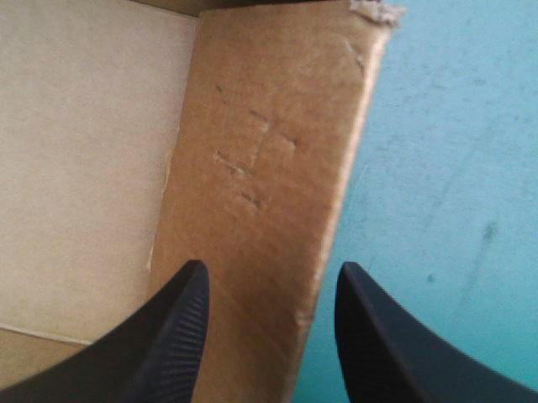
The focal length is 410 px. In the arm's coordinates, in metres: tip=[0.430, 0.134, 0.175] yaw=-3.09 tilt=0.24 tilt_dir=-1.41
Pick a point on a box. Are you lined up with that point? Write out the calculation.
Box: pixel (109, 205)
Where the gripper would land: (274, 225)
Error right in the image ~ -0.081 m
Error up in the image ~ 0.009 m
Image right, in the arm's axes = (cos(yaw), sin(yaw)) = (cos(-3.09), sin(-3.09)) = (-0.999, -0.052)
Image up, in the arm's axes = (-sin(yaw), cos(yaw)) = (0.052, -0.999)
Move = error right * image right + error up * image up = -0.081 * (-0.999, -0.052) + 0.009 * (0.052, -0.999) = (0.081, -0.005) m
Target = tip + move = (0.430, 0.134) + (0.081, -0.005) = (0.511, 0.129) m
Distance to move = sqrt(0.081**2 + (-0.005)**2) = 0.081 m
Lined up (within 0.02 m)? 0.081 >= 0.02, so no
